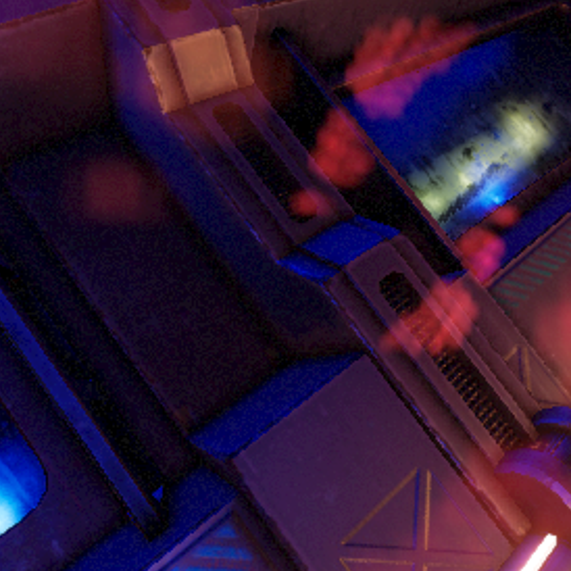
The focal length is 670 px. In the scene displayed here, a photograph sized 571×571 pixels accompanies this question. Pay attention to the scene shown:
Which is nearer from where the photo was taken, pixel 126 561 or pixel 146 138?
pixel 126 561

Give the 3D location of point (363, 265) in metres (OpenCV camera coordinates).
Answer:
(0.27, -0.07, 2.22)

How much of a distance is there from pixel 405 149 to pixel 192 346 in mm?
2131

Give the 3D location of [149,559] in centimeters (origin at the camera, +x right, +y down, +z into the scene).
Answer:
(-34, 73, 204)

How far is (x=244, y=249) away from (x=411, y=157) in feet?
6.51

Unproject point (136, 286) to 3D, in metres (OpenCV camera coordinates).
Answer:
(-0.52, -0.02, 2.63)

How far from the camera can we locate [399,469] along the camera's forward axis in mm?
2037

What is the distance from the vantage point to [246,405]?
2389mm

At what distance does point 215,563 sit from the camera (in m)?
2.02

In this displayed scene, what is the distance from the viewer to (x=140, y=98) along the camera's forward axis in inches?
98.8

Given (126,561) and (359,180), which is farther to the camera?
(359,180)

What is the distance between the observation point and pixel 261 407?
225cm

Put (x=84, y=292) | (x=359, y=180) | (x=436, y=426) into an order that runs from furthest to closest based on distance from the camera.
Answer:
(x=359, y=180), (x=84, y=292), (x=436, y=426)

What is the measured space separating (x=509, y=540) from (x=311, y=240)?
1.16m

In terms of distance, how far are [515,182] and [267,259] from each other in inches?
103

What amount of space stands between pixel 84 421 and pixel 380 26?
9.38 feet

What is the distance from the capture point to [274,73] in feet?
11.4

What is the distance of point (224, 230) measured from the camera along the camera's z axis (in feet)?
8.26

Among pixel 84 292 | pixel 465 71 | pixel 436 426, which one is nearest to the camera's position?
pixel 436 426

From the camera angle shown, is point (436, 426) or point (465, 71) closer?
point (436, 426)

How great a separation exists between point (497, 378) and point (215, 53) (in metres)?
1.54

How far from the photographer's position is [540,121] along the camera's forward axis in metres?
4.70

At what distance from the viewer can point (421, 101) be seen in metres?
4.33
